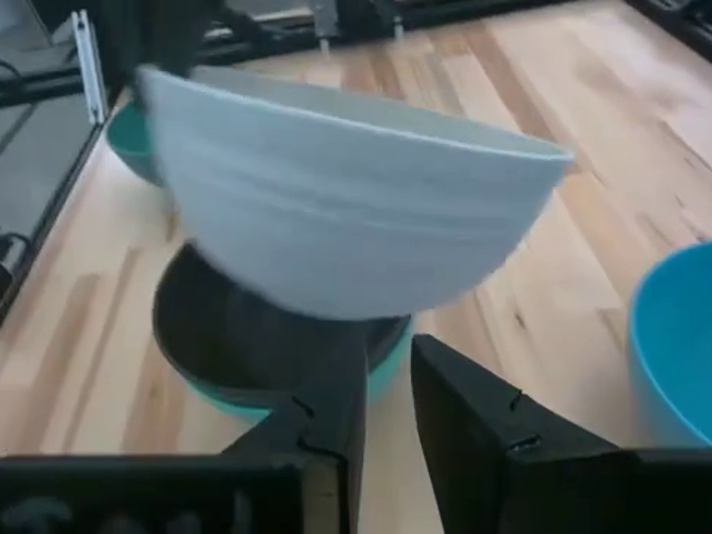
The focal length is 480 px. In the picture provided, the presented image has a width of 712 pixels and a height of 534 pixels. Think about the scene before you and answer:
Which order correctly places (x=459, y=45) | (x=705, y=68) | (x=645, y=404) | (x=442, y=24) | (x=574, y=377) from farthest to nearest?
(x=442, y=24) → (x=459, y=45) → (x=705, y=68) → (x=574, y=377) → (x=645, y=404)

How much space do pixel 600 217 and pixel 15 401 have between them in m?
0.479

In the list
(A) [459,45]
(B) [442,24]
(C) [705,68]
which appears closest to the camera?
(C) [705,68]

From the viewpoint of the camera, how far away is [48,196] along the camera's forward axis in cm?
53.0

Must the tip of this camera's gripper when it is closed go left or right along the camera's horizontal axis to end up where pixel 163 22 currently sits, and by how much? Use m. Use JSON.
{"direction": "left", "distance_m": 0.070}

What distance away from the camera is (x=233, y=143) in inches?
4.90

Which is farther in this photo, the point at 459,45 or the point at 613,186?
the point at 459,45

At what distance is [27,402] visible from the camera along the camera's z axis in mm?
347

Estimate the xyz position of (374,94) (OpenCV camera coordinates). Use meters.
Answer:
(0.022, -0.210, 0.588)

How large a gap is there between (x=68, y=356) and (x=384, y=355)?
0.262m

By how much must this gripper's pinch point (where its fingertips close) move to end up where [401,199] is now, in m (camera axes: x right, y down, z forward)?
(0.005, -0.037, 0.019)

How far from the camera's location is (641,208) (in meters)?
0.401

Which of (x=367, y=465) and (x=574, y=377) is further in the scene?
(x=574, y=377)

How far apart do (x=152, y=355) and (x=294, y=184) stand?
0.946 ft

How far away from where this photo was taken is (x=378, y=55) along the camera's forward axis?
65.8cm

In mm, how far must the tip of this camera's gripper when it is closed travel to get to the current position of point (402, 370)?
225

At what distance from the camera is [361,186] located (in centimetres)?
12.5

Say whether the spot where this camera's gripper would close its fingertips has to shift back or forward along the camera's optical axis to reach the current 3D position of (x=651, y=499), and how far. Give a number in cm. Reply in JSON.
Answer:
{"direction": "back", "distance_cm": 7.2}

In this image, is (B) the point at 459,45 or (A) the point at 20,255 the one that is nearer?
(A) the point at 20,255

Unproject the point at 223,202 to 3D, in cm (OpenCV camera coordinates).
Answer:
(-3.9, -1.9, 14.0)

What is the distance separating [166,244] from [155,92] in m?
0.334

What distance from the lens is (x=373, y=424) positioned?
11.97 inches

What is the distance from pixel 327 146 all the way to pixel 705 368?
11.35 inches

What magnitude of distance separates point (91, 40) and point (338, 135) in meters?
0.687

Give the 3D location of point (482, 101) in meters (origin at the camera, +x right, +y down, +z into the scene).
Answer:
(0.142, -0.186, 0.546)

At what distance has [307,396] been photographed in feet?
0.241

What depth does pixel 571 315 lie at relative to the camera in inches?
13.37
